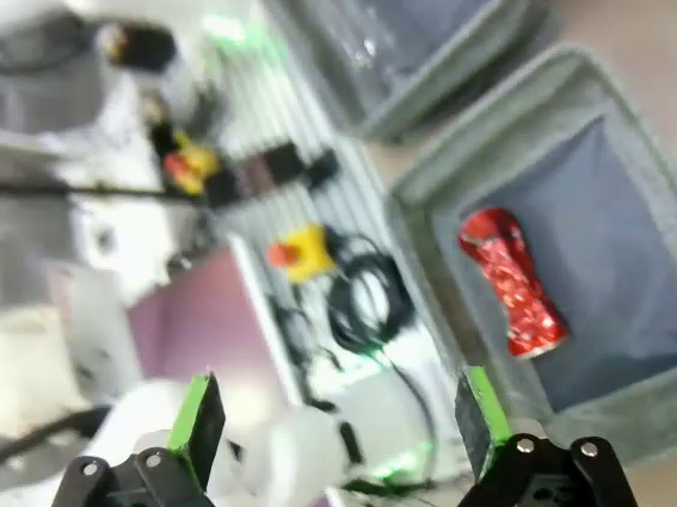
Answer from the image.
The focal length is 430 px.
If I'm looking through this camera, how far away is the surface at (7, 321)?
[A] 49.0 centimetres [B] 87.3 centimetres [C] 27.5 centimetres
[B]
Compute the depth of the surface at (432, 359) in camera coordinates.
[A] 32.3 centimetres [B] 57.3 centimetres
[B]
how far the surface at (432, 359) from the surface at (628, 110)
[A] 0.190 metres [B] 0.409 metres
[B]
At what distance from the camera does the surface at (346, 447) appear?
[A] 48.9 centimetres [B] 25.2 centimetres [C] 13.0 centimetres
[A]
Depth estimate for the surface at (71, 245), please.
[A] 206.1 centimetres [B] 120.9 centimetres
[B]
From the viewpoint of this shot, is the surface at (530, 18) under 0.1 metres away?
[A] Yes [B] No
[B]
